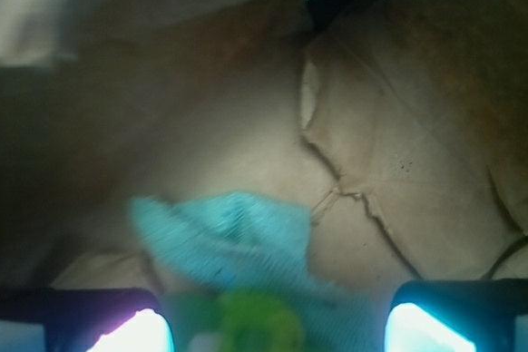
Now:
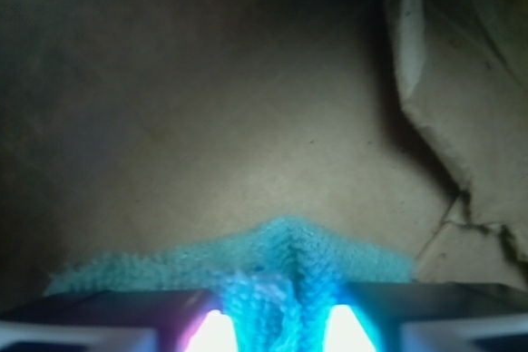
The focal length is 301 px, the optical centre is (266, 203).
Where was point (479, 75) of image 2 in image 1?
[371, 101]
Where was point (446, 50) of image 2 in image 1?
[351, 84]
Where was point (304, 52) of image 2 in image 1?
[259, 87]
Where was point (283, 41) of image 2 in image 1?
[246, 81]
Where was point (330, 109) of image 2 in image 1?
[272, 123]
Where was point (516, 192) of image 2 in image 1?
[382, 176]
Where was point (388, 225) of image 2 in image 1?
[299, 191]
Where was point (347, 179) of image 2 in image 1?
[278, 164]
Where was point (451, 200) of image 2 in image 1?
[337, 179]
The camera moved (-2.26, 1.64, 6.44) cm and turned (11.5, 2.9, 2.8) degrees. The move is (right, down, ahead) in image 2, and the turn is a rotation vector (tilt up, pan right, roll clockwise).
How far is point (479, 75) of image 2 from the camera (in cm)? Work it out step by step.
In image 1: (371, 101)
Lens distortion: too large to triangulate
Depth by eye ~ 8.3 cm
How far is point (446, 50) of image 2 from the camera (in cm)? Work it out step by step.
In image 1: (351, 84)
Lens distortion: too large to triangulate
Depth by eye ~ 8.3 cm
